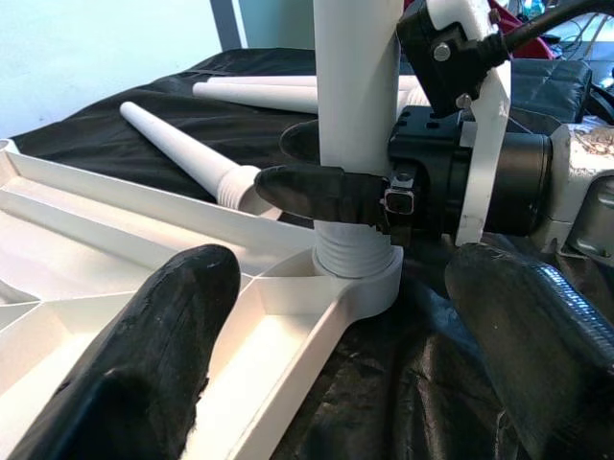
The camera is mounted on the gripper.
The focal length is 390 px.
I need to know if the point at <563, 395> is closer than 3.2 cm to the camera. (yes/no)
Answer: no
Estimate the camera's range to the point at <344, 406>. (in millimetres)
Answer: 191 mm
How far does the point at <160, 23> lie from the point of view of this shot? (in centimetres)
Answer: 83.3 cm
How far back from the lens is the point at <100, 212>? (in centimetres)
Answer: 35.1 cm
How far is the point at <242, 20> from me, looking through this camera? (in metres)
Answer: 1.016 m
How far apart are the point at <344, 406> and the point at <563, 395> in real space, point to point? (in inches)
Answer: 5.7 in
